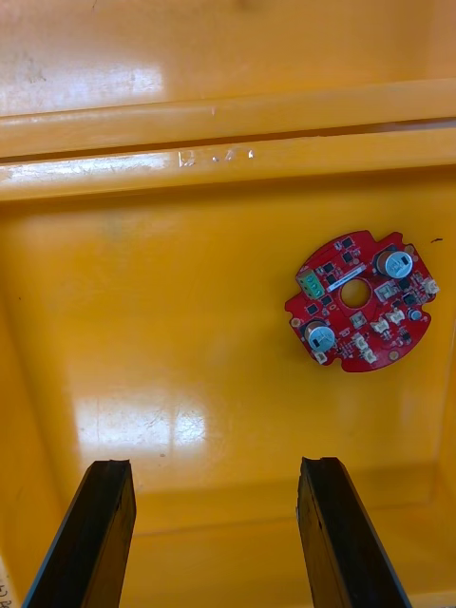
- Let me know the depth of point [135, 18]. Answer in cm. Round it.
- 19 cm
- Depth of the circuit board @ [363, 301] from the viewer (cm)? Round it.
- 24 cm
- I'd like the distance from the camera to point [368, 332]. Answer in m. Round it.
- 0.24 m
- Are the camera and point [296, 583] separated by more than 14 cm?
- yes
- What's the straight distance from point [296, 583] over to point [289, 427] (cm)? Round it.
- 11 cm
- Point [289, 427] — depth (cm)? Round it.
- 28 cm
